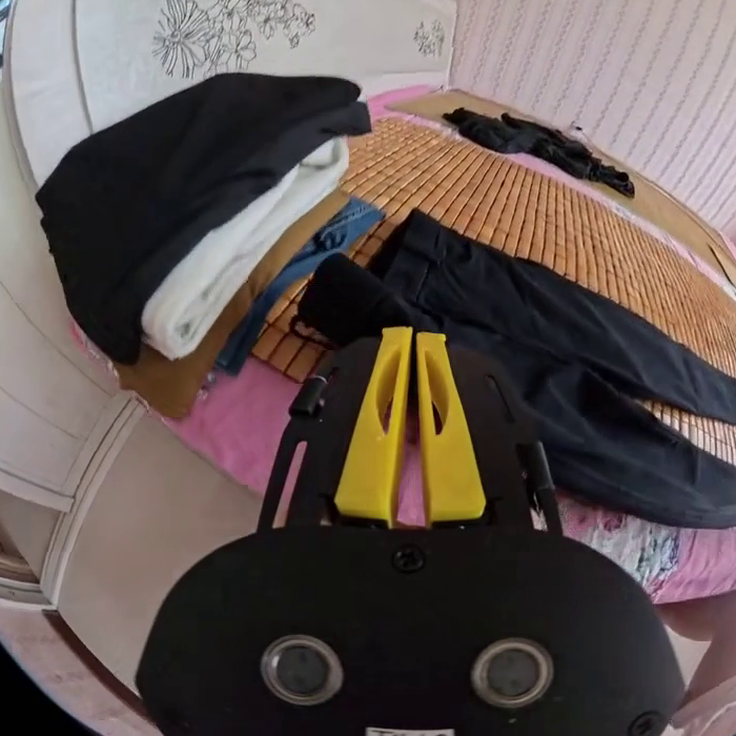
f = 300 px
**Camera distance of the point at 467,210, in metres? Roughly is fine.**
0.62 m.

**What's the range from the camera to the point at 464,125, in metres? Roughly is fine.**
0.91 m.

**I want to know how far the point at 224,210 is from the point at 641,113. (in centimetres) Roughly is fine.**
268 cm.

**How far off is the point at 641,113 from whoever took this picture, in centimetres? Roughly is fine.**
94 cm.

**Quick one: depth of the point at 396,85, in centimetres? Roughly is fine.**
107 cm.

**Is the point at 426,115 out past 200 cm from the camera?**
No.

